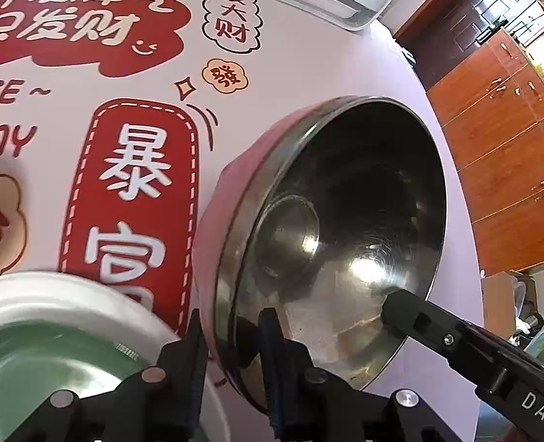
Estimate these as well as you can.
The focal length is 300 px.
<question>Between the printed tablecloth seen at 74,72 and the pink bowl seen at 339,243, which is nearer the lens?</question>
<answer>the pink bowl</answer>
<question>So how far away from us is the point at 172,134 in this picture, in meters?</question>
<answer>0.237 m</answer>
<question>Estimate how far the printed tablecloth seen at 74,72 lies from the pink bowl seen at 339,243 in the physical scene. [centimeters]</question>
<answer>27.5 cm</answer>
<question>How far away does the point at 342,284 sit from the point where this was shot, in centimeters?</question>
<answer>15.3 cm</answer>
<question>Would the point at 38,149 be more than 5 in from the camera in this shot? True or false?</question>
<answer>true</answer>
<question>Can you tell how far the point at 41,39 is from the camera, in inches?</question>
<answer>8.3 in</answer>
